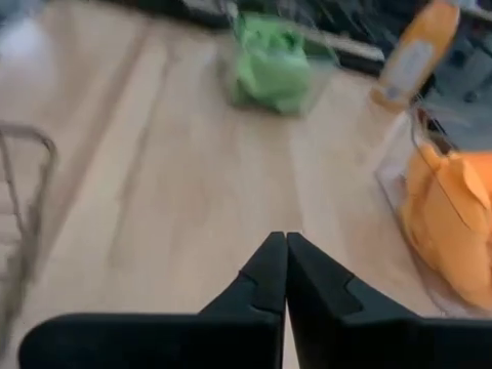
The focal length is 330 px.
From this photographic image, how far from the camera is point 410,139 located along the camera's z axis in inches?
22.59

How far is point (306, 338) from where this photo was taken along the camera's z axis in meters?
0.078

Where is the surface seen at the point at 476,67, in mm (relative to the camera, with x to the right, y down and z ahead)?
(2521, -1275, 3533)

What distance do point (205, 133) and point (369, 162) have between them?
0.245m

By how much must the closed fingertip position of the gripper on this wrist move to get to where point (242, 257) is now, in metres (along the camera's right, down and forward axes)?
(-0.017, 0.050, 0.206)

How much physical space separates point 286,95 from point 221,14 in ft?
0.951

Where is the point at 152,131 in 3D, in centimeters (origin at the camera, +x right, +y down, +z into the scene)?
(-11.3, -6.4, 40.8)

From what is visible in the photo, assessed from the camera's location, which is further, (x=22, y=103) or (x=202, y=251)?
(x=22, y=103)

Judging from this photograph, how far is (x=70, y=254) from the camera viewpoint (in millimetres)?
272

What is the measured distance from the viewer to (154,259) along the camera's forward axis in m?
0.290

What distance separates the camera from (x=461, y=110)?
2885 mm

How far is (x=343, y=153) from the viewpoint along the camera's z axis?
0.488 m

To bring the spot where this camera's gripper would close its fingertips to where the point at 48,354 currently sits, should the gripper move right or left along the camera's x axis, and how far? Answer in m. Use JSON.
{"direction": "left", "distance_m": 0.035}

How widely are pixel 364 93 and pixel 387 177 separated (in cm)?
25.4

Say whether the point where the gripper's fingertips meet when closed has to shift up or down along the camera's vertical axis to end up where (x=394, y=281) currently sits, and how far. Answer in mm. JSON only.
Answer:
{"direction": "down", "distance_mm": 82}

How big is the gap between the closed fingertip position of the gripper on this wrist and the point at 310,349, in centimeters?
3.8

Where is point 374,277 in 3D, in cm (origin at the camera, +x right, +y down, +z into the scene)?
(13.3, 9.7, 33.8)

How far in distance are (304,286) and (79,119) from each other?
1.269 feet

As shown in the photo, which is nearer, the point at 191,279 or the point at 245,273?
the point at 245,273

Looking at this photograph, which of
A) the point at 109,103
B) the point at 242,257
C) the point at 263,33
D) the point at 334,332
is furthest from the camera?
the point at 263,33

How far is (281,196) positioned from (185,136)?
14.1cm

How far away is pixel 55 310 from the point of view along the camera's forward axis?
241mm

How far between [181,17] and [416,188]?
21.03 inches

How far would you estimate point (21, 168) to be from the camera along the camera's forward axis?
1.050 ft

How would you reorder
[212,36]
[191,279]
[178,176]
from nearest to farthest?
1. [191,279]
2. [178,176]
3. [212,36]

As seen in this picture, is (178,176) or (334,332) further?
(178,176)

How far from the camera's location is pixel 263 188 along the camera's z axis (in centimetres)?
39.2
